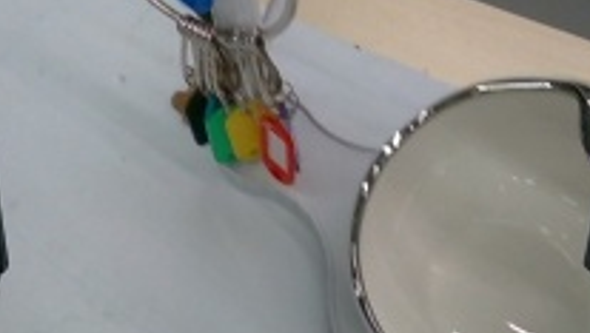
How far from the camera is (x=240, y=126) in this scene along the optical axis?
293mm

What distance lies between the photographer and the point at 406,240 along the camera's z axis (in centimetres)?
27.4

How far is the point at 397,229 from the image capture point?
0.873ft

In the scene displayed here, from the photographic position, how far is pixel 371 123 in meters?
0.356

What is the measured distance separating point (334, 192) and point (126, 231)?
116 millimetres

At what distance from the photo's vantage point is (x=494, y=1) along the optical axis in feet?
3.990

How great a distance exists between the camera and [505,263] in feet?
0.954

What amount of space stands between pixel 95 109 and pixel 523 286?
257mm

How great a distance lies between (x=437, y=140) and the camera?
25.7 centimetres

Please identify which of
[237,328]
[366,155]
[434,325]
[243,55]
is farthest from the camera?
[366,155]

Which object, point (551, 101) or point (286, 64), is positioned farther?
point (286, 64)

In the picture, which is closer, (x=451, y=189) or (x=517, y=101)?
(x=517, y=101)

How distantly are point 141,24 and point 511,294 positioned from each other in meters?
0.277

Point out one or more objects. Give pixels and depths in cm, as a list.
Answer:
- white bowl (494, 268): 29.1 cm

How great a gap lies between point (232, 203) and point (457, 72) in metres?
0.162

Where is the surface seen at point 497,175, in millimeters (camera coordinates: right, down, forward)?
(85, 3, 275)

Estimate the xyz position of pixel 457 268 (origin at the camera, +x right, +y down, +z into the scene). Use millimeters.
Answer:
(72, 46, 293)

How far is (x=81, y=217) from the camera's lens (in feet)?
1.126
